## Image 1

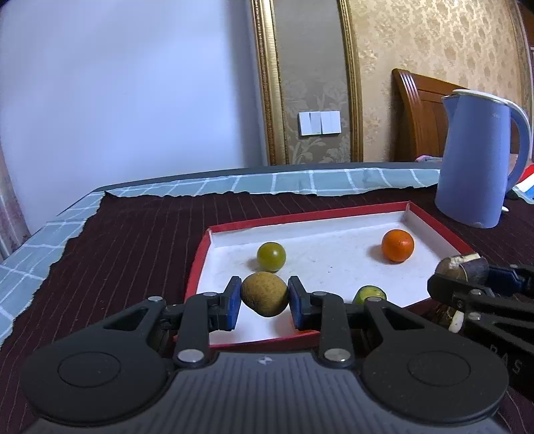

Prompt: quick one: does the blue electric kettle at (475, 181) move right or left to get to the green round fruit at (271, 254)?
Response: Left.

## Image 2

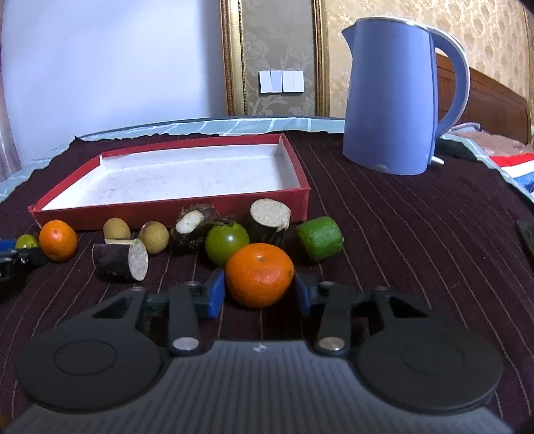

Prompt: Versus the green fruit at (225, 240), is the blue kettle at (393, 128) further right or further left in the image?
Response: Right.

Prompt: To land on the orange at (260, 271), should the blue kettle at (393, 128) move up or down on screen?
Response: Down.

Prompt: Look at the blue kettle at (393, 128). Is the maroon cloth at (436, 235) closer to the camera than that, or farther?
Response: Closer.

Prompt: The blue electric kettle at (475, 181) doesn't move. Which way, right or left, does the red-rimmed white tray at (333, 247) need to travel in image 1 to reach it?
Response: Right.

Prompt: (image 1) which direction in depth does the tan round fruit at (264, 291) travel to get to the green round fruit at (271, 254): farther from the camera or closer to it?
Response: Farther.

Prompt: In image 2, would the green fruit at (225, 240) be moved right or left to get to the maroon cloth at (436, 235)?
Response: Right.

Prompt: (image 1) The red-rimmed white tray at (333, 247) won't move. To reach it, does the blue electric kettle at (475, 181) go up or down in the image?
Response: Down.

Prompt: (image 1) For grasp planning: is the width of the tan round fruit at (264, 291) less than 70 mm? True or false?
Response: True.

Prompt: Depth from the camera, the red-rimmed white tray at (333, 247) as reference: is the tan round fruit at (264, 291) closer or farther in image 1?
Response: Closer.

